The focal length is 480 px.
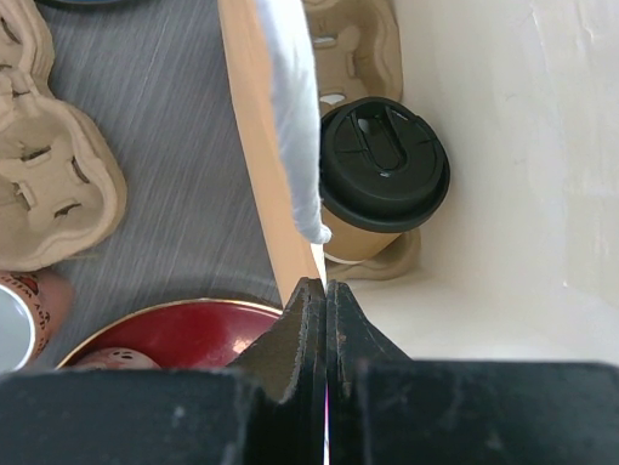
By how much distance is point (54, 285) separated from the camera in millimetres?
354

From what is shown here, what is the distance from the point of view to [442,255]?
32.3 cm

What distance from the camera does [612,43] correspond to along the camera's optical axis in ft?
0.611

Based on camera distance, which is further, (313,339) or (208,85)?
(208,85)

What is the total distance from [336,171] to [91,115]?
8.84 inches

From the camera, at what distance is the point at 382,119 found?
28.1 cm

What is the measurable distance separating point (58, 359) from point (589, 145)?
40.4 cm

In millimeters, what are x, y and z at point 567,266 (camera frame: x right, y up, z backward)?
(122, -16, -218)

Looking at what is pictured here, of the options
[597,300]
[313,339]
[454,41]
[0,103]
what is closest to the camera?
[313,339]

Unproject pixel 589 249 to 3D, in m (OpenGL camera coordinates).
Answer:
(0.126, -0.008, -0.208)

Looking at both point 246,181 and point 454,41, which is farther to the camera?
point 246,181

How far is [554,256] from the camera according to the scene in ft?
0.738

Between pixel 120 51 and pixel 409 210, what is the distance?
25.9cm

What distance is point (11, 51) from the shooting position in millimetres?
344

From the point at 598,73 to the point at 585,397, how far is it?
207mm

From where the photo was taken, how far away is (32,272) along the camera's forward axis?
340 mm

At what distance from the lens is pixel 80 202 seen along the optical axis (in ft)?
1.180

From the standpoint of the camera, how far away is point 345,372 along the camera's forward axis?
0.248 ft

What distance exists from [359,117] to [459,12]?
80 millimetres

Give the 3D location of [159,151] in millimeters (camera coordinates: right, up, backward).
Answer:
(-118, 64, -382)

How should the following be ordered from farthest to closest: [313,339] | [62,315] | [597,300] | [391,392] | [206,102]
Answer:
[206,102], [62,315], [597,300], [313,339], [391,392]

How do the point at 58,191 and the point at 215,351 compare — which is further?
the point at 215,351

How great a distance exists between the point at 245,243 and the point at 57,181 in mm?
145
